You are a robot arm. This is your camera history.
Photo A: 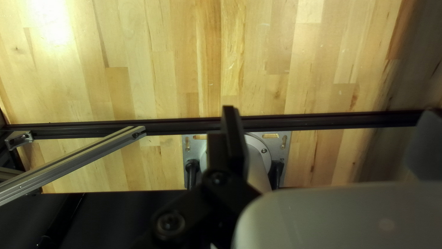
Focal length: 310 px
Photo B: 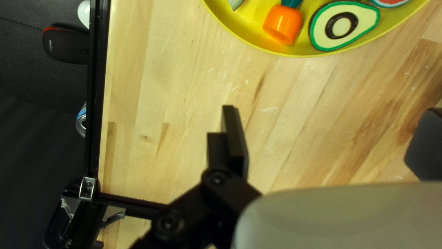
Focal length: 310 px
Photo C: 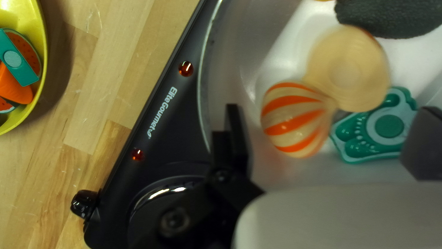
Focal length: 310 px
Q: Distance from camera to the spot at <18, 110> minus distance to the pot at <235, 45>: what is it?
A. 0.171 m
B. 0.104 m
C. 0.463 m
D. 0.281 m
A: B
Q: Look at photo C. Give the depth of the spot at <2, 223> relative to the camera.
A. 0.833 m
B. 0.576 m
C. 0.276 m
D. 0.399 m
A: D
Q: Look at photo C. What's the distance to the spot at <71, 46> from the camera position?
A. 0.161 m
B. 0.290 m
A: B
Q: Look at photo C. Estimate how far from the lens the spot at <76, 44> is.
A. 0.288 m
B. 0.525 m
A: A
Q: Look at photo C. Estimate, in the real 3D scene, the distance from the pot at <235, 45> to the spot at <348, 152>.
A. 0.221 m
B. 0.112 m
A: B
